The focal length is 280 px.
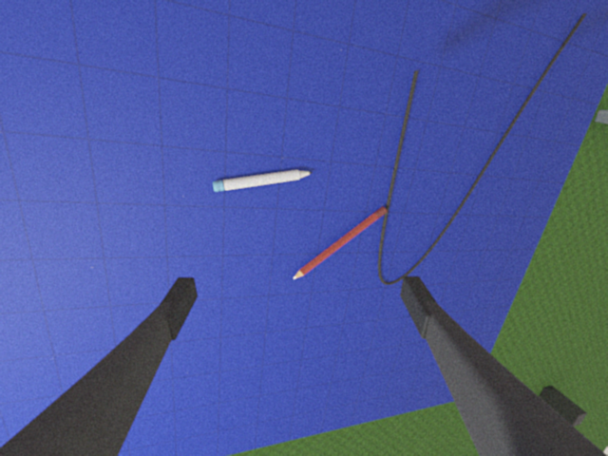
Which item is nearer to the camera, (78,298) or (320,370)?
(78,298)

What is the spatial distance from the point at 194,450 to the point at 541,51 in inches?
28.21

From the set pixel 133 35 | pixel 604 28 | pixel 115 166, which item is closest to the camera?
pixel 133 35

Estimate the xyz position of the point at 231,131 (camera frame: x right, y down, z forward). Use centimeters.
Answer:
(-7.1, -9.5, 27.5)

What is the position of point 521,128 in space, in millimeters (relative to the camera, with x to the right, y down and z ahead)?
(295, -135, 380)

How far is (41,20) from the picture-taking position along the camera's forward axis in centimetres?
21.0

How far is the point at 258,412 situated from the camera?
42.5 cm

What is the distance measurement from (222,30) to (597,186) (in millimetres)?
2214

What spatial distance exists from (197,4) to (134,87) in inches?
3.44

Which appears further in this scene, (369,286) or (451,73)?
(369,286)

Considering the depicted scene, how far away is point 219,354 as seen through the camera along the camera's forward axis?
0.366 meters

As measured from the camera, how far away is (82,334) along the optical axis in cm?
30.3

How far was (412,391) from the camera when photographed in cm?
52.6

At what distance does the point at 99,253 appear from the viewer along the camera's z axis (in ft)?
0.915

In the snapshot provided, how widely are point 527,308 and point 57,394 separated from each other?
7.674ft

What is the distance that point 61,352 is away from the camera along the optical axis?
0.303 metres

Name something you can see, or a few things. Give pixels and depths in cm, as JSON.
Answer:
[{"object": "pencil", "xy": [341, 241], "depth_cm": 34.9}, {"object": "pen", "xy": [258, 180], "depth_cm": 29.0}]

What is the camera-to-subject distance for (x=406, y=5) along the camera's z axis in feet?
0.922
